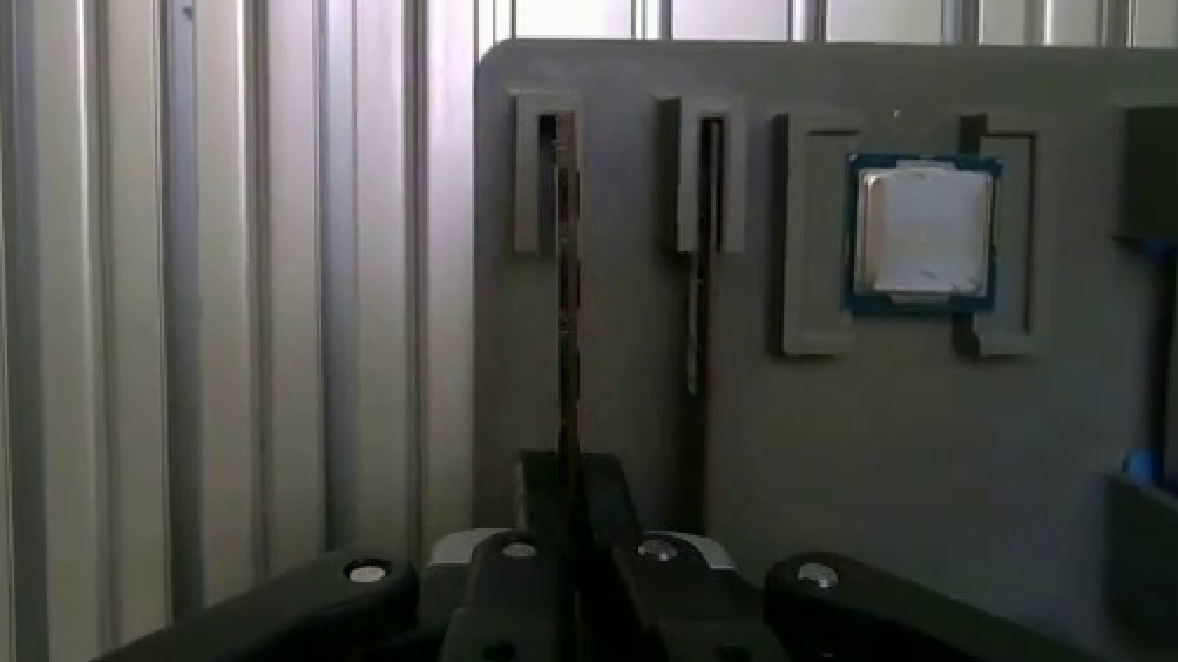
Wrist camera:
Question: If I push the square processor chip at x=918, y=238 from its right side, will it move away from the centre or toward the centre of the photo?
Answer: toward the centre

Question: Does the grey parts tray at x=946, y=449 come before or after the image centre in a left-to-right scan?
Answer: after

